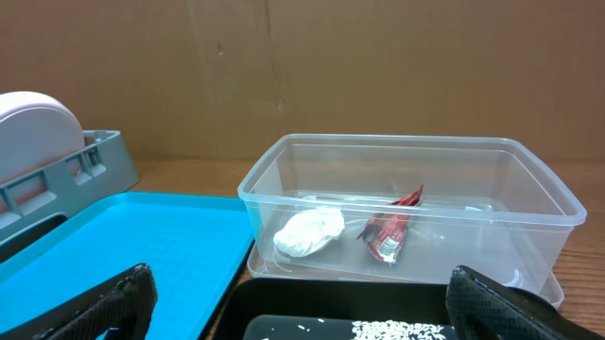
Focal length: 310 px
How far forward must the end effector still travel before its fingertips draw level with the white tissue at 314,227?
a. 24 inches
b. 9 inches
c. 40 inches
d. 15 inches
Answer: b
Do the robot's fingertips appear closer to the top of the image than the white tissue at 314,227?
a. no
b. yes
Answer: a
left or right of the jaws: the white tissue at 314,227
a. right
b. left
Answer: a
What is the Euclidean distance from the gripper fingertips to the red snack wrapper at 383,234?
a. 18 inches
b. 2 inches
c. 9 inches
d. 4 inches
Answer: c
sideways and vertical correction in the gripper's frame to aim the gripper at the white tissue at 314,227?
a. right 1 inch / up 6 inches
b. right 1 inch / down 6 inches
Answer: b
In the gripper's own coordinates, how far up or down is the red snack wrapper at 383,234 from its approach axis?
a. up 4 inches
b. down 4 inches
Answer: b
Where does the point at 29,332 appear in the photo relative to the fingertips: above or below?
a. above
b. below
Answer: b
